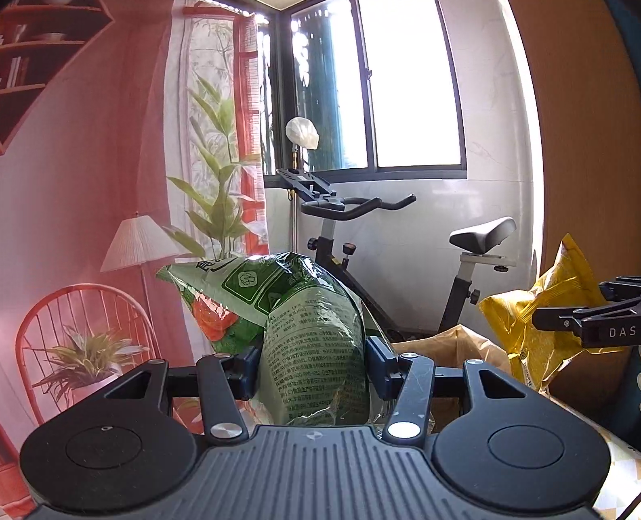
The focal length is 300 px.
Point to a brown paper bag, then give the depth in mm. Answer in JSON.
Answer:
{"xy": [453, 345], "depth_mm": 411}

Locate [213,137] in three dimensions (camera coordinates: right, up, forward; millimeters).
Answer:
(-333, 386, 851)

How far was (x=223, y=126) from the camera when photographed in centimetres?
87.7

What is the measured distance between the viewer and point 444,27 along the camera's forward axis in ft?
3.36

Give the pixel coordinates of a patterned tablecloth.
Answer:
(619, 474)

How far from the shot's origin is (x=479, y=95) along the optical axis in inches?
39.64

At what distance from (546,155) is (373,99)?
1161 millimetres

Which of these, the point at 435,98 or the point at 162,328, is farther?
the point at 435,98

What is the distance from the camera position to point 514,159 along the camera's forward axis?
98.3 centimetres

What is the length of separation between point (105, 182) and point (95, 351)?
41.8 centimetres

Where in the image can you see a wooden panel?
[583,159]

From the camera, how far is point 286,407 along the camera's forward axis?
0.11 m

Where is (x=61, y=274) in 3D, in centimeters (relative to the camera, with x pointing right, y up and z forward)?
(-59.2, -2.7, 50.1)

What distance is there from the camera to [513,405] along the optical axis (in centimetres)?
6.0

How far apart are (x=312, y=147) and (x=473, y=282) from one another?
1.08 metres

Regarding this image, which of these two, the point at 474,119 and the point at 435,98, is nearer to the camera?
the point at 474,119

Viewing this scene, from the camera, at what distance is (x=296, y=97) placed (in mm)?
1683

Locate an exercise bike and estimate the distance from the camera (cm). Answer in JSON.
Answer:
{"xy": [483, 236], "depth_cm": 81.8}

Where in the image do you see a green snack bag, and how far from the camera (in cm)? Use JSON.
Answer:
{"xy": [304, 320], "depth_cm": 12.2}

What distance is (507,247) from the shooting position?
106.4cm

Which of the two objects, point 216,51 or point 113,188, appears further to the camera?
point 216,51

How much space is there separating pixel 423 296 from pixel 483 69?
1077 mm
